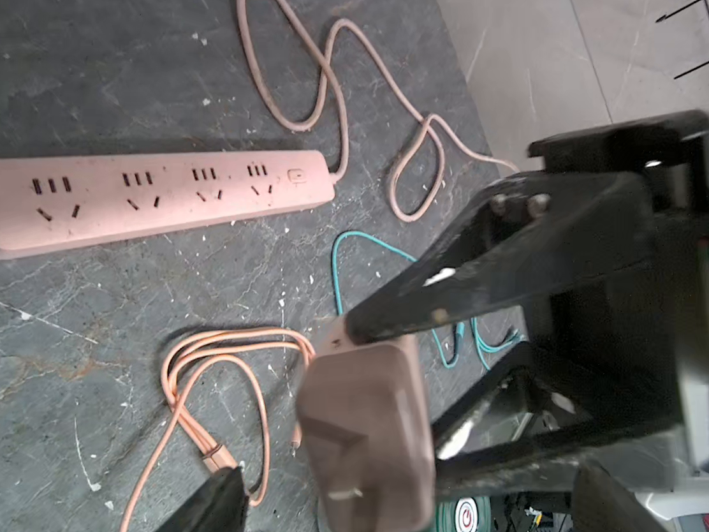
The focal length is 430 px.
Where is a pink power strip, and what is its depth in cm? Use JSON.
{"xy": [46, 205], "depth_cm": 22.3}
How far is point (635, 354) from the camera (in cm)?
12.3
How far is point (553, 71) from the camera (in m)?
0.699
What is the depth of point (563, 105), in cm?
70.8
